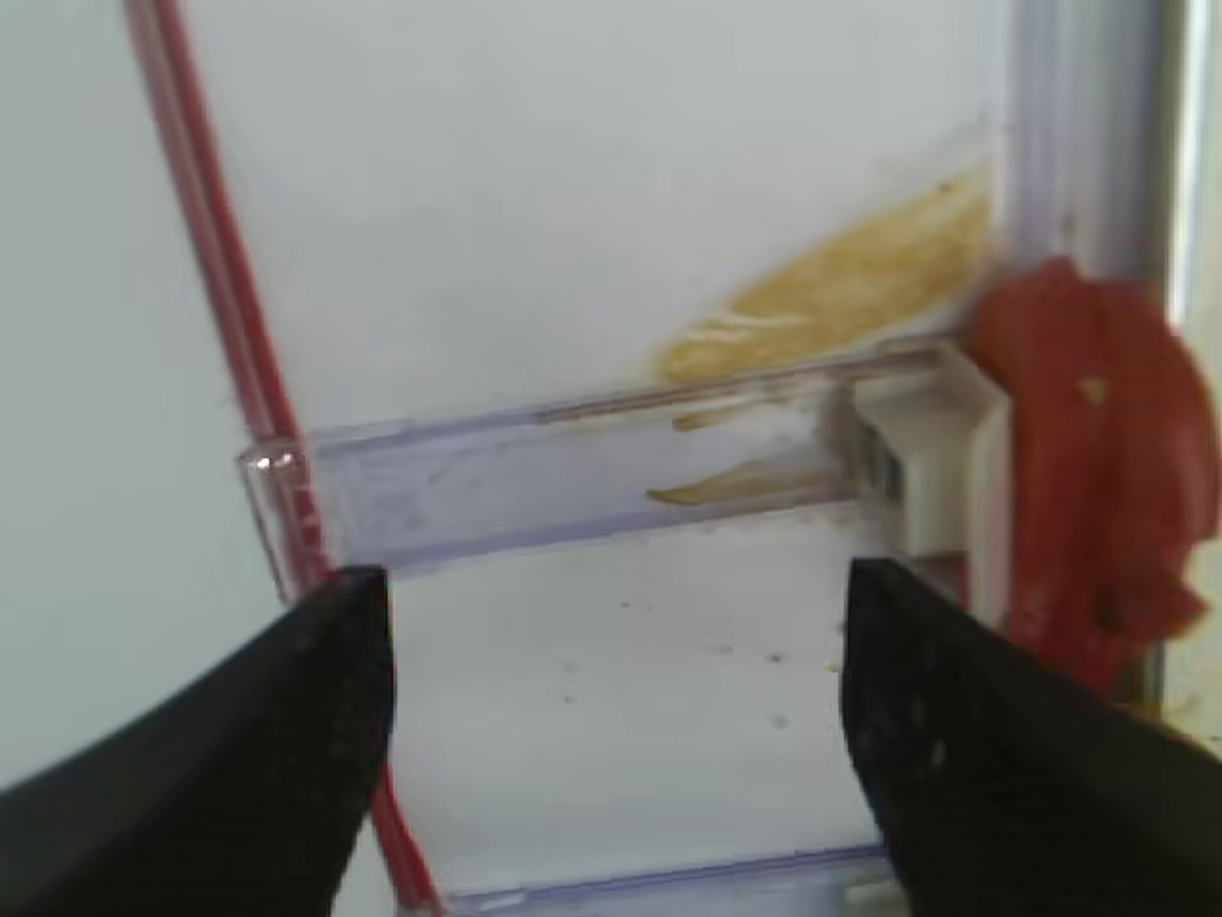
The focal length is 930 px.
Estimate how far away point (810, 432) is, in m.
0.21
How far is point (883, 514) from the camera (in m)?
0.18
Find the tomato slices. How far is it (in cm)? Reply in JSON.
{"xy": [1079, 480], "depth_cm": 15.5}
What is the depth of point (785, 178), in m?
0.19
